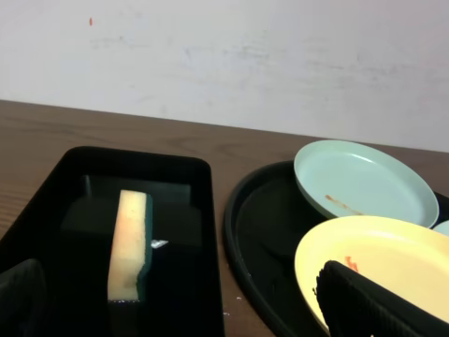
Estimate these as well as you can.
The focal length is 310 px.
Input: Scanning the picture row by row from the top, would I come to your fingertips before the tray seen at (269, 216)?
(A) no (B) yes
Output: (A) no
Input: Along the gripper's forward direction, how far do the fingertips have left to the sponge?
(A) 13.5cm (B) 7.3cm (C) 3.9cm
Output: (A) 13.5cm
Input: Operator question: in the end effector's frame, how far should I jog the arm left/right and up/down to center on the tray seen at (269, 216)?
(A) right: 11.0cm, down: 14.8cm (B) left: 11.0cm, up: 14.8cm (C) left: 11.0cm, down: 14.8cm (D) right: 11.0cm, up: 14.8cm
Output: (A) right: 11.0cm, down: 14.8cm
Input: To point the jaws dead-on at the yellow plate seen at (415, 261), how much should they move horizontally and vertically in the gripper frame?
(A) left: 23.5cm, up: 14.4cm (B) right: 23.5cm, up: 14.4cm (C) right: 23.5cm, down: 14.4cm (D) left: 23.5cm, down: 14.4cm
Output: (C) right: 23.5cm, down: 14.4cm
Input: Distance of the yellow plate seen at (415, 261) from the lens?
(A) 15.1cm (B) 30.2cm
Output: (B) 30.2cm
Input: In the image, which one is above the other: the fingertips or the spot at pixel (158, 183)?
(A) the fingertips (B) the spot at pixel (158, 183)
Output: (B) the spot at pixel (158, 183)
